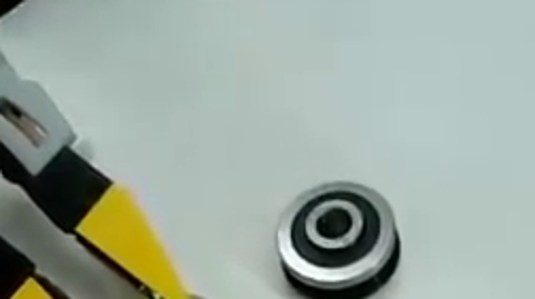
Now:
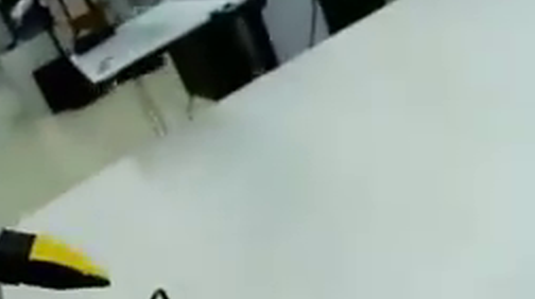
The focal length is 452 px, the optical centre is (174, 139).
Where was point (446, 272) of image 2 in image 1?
[263, 21]
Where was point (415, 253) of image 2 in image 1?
[235, 14]
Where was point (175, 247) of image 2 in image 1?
[35, 58]
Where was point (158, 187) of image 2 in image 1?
[26, 26]
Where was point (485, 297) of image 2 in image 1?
[298, 32]
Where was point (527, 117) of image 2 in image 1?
out of view
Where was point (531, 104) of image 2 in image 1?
out of view
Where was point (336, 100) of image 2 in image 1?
out of view
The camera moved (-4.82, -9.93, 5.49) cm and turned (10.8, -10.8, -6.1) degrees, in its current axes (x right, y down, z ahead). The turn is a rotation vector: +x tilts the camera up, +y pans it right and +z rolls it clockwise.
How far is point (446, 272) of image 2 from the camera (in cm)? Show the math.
In image 1: (263, 21)
Lens distortion: too large to triangulate
Depth by eye ≈ 23.8 cm
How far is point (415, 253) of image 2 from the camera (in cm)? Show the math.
In image 1: (235, 14)
Lens distortion: too large to triangulate
Depth by eye ≈ 26.4 cm
